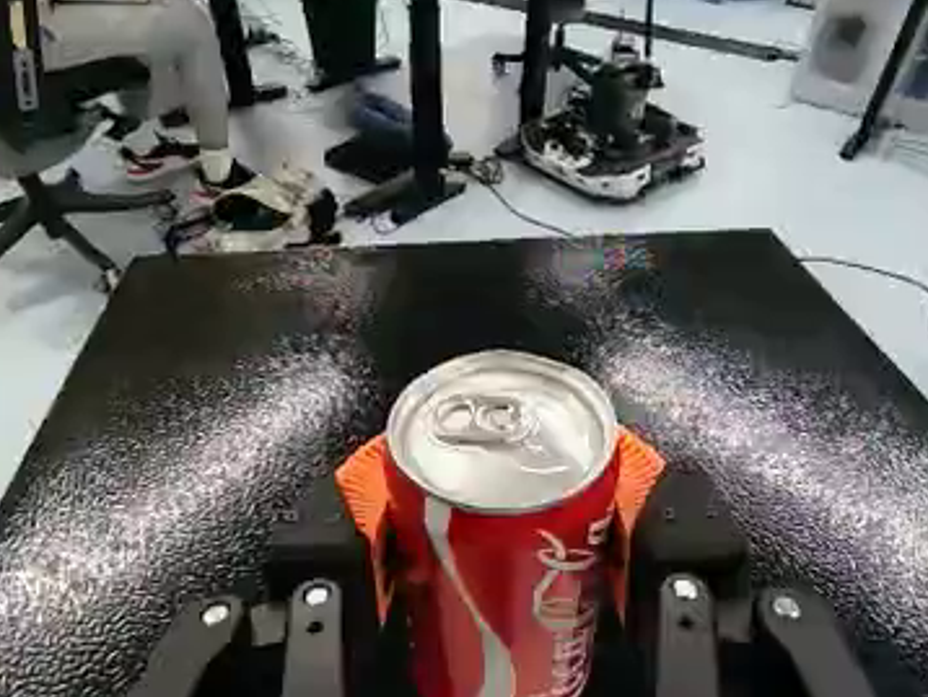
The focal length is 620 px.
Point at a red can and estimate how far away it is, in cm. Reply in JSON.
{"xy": [498, 439], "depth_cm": 14.3}
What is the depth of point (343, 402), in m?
0.312
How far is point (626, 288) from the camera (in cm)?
41.1
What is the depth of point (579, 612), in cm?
15.3
